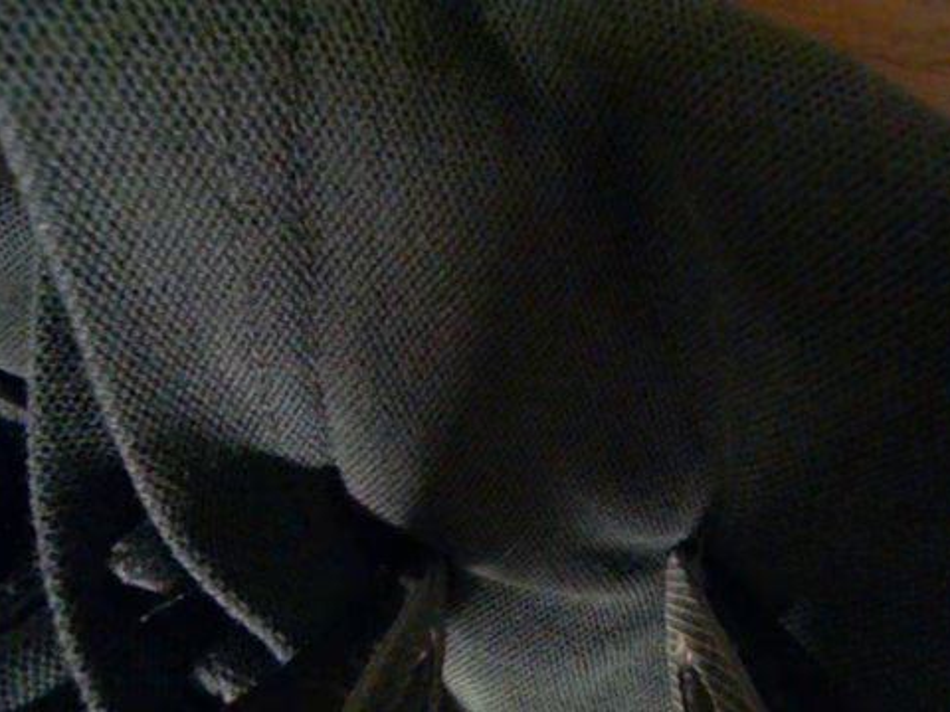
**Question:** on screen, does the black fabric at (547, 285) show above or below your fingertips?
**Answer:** above

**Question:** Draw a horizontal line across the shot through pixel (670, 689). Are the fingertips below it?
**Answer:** no

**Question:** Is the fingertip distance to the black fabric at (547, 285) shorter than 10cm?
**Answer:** yes

